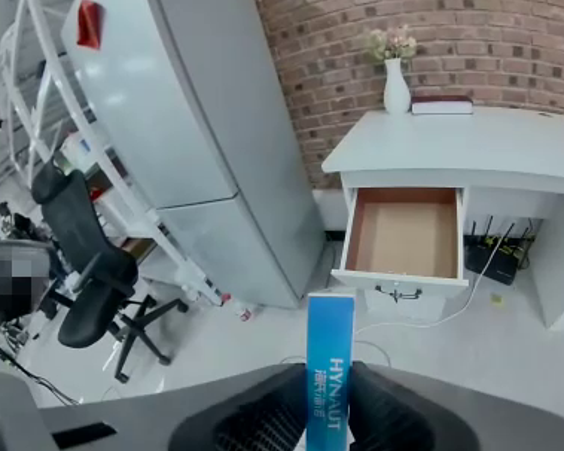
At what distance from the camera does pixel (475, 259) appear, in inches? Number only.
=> 35.1
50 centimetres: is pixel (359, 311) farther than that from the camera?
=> Yep
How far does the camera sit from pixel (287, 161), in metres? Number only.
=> 1.043
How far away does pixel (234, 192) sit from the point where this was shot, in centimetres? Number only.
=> 75.4
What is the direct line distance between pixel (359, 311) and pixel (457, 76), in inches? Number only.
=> 44.2
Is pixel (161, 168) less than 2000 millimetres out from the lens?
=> Yep
